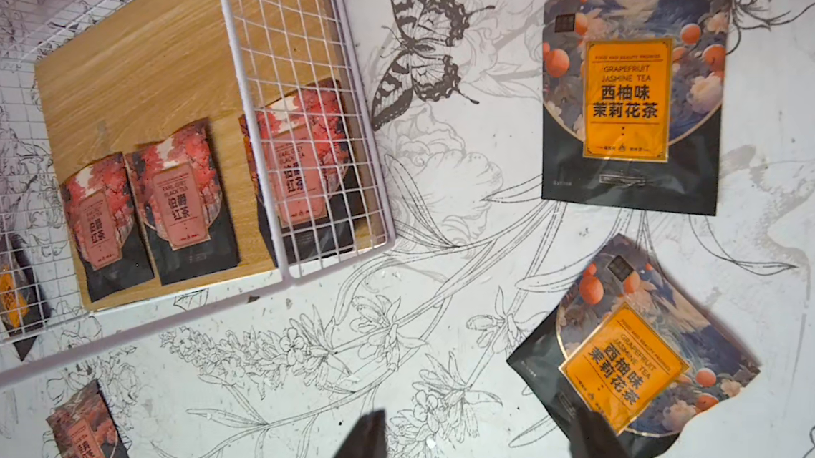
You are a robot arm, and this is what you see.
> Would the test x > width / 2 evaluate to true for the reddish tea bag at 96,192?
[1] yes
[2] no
2
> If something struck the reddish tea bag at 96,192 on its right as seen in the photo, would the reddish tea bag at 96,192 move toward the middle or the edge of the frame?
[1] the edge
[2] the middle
1
